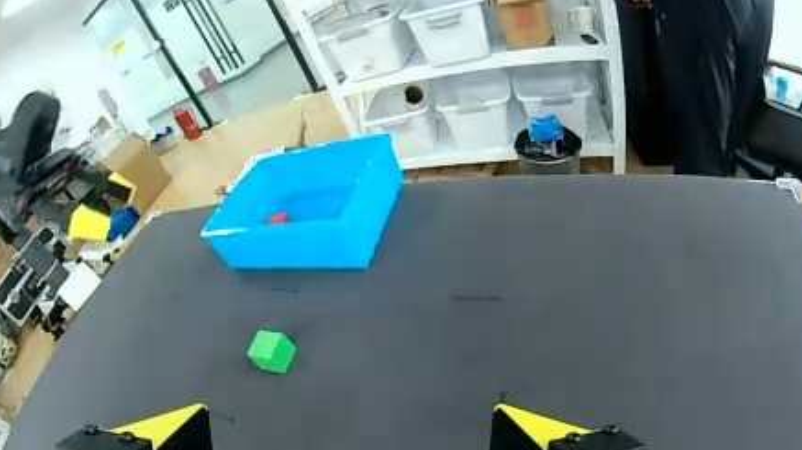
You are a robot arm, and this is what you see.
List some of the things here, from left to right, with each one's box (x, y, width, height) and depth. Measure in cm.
1. brown cardboard box: [101, 134, 72, 79]; 289.2 cm
2. blue box: [200, 134, 204, 134]; 53.4 cm
3. green cube: [248, 331, 49, 44]; 35.0 cm
4. clear plastic storage bin: [319, 7, 96, 74]; 123.5 cm
5. clear plastic storage bin: [363, 84, 74, 76]; 151.5 cm
6. clear plastic storage bin: [435, 70, 77, 79]; 135.1 cm
7. clear plastic storage bin: [512, 64, 81, 76]; 124.8 cm
8. black trash can: [514, 129, 68, 45]; 123.8 cm

